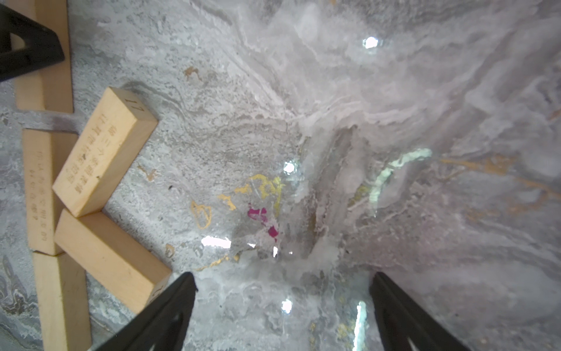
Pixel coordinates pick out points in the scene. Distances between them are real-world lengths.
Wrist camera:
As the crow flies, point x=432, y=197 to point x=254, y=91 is 0.096m.
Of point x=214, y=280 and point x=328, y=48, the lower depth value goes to point x=328, y=48.
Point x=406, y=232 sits 0.092m from the camera.
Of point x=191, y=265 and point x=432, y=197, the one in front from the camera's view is point x=432, y=197.
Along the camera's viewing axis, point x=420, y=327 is 0.063m out.
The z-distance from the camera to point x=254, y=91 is 0.101m.
